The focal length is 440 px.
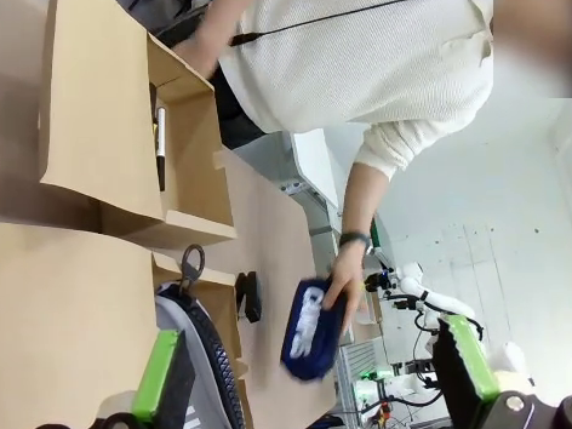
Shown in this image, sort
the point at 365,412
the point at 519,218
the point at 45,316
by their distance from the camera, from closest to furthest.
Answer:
the point at 45,316, the point at 365,412, the point at 519,218

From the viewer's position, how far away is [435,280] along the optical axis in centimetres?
357.0

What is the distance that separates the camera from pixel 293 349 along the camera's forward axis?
2.531 feet

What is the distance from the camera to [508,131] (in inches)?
139.57

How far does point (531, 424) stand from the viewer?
0.088 metres

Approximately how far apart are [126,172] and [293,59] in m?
0.522

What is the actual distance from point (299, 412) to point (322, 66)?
71.9 centimetres

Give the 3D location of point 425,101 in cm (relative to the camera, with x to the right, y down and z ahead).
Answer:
(27.1, -22.1, 80.6)

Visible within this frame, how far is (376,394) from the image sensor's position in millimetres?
2275

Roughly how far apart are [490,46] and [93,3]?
682 millimetres

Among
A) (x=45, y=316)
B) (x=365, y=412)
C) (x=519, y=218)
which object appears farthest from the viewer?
(x=519, y=218)

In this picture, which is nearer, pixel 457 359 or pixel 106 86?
pixel 457 359

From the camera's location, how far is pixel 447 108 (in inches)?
31.84

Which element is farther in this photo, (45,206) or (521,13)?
(521,13)

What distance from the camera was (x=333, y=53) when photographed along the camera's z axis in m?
0.782

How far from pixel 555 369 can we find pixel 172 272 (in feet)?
11.826

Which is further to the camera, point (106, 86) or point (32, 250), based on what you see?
point (106, 86)

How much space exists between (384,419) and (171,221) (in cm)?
256.0

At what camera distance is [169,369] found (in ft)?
0.379

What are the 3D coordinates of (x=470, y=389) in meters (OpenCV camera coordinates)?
(0.050, 0.047, 0.105)

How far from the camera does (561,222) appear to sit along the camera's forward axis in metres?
3.294

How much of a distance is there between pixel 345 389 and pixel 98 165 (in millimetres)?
2023

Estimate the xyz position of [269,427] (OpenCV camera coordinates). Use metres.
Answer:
(-0.031, 0.387, 0.737)
